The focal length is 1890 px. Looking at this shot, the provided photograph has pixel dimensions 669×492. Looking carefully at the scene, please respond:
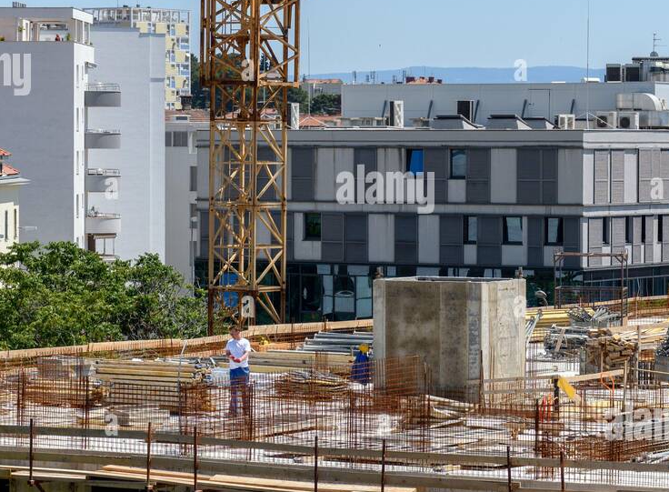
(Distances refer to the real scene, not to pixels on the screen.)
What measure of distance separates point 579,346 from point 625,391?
9.48m

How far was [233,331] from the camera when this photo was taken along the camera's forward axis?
41.6 metres

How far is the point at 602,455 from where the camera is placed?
36031mm

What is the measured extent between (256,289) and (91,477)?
37.8 m

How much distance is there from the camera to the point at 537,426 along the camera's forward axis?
36590 mm

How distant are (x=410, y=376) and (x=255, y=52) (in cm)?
3268

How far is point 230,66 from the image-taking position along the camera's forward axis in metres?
74.5

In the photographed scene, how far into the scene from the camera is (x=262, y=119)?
79824 millimetres

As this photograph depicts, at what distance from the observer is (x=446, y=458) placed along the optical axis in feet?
116

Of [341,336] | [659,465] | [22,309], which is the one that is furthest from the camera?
[22,309]

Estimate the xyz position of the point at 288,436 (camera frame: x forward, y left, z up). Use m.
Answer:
(38.91, 0.94, -3.93)

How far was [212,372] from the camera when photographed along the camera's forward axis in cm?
4606

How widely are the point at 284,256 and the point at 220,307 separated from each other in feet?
11.6

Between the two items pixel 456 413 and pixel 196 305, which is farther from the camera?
pixel 196 305

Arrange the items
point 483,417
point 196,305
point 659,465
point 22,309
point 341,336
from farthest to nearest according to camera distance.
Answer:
point 196,305, point 22,309, point 341,336, point 483,417, point 659,465

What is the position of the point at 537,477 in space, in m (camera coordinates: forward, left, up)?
(34.41, -3.71, -4.23)

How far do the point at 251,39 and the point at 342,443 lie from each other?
1530 inches

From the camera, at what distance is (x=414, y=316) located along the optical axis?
4395 cm

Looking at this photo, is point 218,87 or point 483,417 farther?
point 218,87

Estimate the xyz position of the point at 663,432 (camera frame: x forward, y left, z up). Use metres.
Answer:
(38.11, -6.66, -3.78)

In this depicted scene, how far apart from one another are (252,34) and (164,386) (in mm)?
33149

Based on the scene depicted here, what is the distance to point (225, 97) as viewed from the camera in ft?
252

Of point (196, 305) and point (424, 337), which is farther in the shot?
point (196, 305)
